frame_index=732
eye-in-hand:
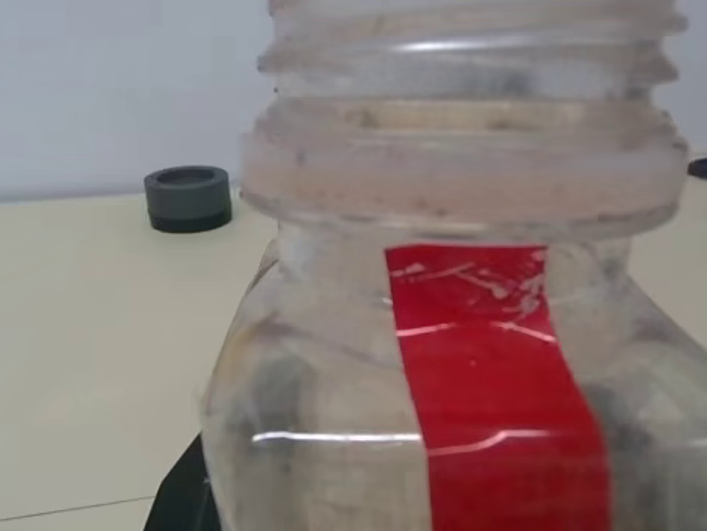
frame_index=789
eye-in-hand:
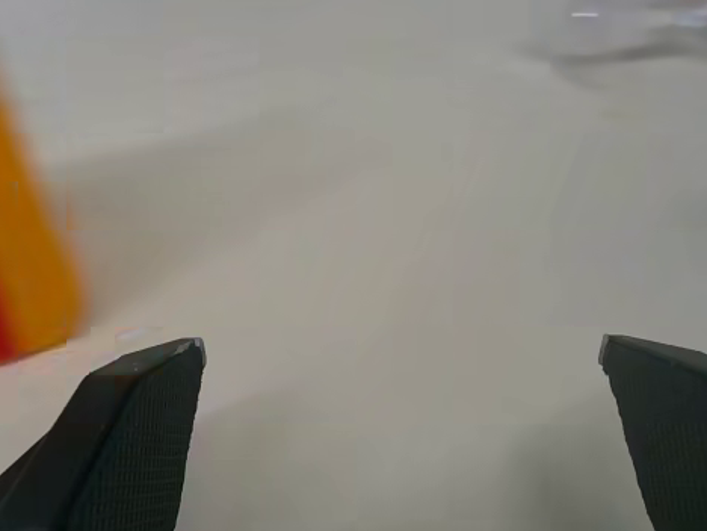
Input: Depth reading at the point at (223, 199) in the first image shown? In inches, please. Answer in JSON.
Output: {"estimate_in": 19.3}
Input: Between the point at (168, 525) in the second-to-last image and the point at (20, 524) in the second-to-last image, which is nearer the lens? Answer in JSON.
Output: {"estimate": "point at (168, 525) in the second-to-last image"}
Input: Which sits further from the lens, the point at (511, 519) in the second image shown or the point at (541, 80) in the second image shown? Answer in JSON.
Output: {"estimate": "point at (541, 80) in the second image shown"}
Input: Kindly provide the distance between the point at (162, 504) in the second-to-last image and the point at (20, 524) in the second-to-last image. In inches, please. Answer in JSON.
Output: {"estimate_in": 7.2}
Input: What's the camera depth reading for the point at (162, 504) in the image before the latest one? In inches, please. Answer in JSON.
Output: {"estimate_in": 2.8}
